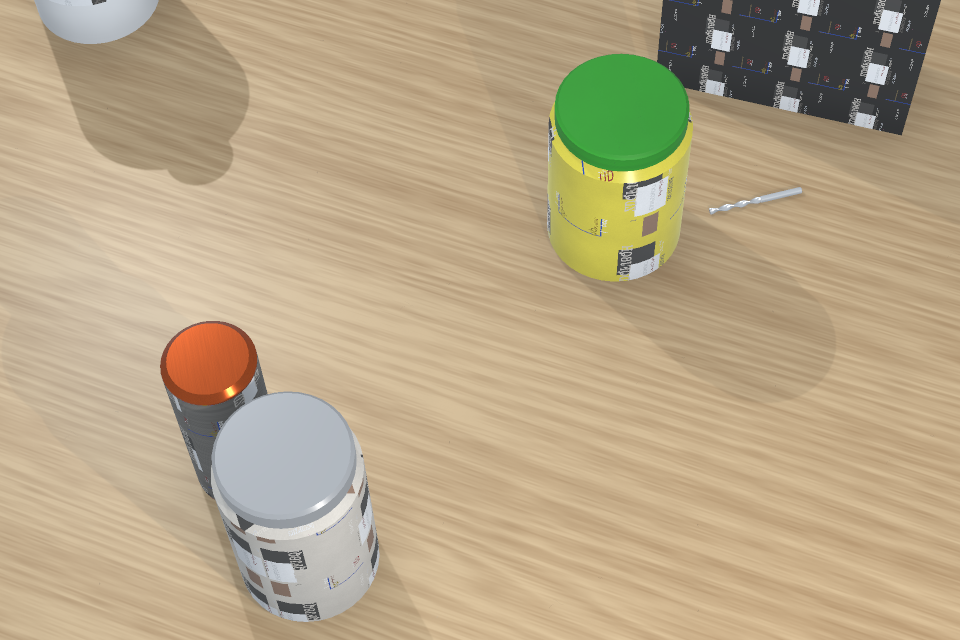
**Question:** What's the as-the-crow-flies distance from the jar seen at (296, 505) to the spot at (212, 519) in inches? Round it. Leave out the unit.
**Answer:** 7

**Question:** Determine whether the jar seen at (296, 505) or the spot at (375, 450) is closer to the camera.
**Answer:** jar seen at (296, 505)

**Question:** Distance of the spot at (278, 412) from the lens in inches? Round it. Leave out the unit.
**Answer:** 37

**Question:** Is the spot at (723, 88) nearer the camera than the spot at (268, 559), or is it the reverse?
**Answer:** spot at (268, 559)

